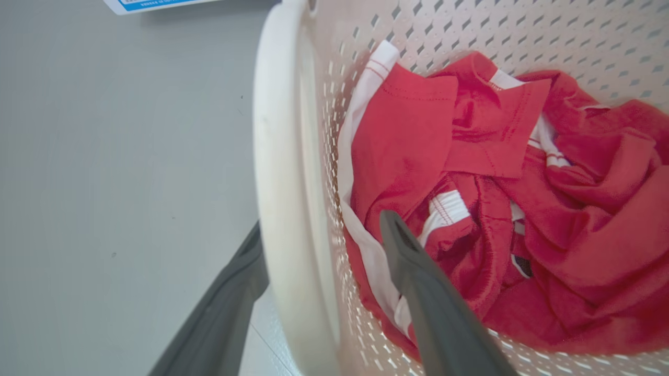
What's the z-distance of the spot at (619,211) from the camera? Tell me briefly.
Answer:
Somewhere near 13.9 cm.
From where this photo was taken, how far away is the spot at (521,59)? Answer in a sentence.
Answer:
It's 17.9 cm away.
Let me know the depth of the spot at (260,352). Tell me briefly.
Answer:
Maybe 18.7 cm.
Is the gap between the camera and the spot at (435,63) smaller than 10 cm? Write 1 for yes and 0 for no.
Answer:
0
